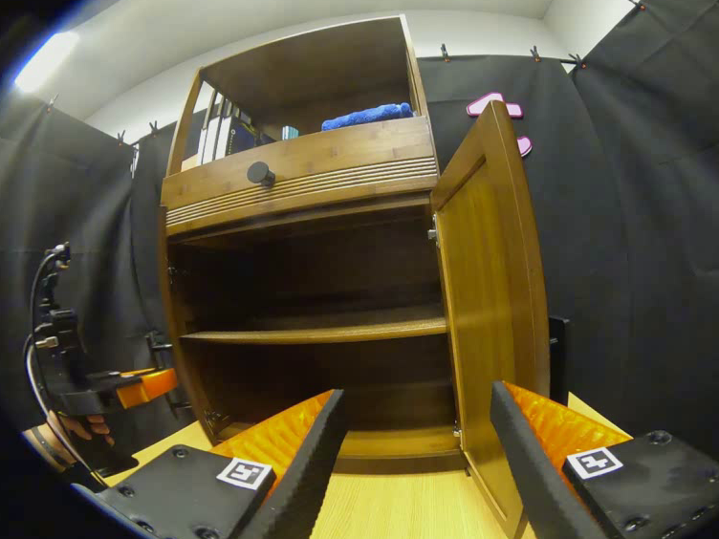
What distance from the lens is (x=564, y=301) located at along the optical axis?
0.804 metres

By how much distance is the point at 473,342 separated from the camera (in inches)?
10.91

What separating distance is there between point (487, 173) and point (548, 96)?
1.128 m

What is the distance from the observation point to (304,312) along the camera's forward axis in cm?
71.4

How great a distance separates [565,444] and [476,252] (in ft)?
0.629

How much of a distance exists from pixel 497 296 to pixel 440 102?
1001 millimetres

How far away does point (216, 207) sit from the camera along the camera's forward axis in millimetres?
473

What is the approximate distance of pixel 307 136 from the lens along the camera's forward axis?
1.483 feet

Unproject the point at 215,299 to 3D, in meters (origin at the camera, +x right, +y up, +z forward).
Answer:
(-0.307, -0.073, 0.599)

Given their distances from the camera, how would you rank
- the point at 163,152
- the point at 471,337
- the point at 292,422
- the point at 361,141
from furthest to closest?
the point at 163,152, the point at 361,141, the point at 471,337, the point at 292,422

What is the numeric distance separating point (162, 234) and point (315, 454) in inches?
20.56

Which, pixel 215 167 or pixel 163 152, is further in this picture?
pixel 163 152

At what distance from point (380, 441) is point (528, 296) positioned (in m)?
0.511

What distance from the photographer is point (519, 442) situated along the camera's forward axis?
8.0cm

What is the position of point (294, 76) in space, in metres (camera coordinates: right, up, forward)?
(-0.191, 0.553, 0.635)

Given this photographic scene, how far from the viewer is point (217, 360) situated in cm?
55.3

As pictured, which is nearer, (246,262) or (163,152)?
(246,262)

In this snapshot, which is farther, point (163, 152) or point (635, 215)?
point (163, 152)

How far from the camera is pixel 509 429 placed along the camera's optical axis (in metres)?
0.095

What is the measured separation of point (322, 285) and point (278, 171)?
33.5cm

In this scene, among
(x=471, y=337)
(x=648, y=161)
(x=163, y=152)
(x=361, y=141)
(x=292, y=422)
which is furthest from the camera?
(x=163, y=152)

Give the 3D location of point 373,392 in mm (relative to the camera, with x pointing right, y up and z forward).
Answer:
(25, -344, 704)

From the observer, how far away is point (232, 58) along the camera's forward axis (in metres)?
0.529
